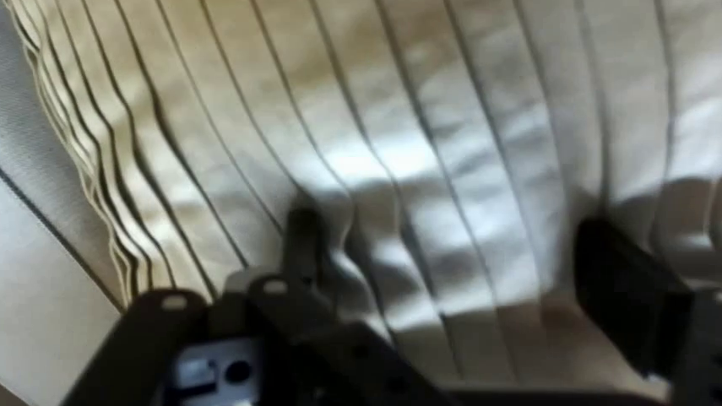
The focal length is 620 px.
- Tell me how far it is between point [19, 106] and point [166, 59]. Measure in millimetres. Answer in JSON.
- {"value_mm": 185}
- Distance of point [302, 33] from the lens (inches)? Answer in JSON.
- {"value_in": 5.8}
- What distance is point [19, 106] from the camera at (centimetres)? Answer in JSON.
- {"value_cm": 29.9}
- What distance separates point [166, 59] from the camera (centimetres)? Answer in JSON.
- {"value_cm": 15.9}
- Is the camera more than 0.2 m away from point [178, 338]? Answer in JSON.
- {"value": false}
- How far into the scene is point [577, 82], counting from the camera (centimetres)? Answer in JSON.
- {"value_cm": 14.5}
